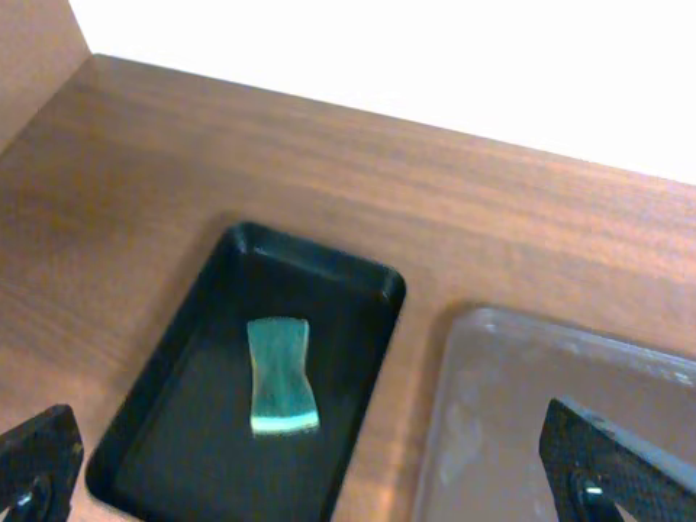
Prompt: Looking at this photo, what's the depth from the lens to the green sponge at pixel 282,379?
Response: 0.397m.

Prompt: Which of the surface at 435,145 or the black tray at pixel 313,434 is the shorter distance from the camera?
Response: The black tray at pixel 313,434.

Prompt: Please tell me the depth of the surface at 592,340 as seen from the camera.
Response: 0.456m.

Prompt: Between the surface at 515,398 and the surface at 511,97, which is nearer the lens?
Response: The surface at 515,398.

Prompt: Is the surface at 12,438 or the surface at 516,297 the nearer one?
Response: The surface at 12,438.

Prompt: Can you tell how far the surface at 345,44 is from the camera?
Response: 0.551m.

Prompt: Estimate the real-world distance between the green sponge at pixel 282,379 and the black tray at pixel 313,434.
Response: 0.056m.

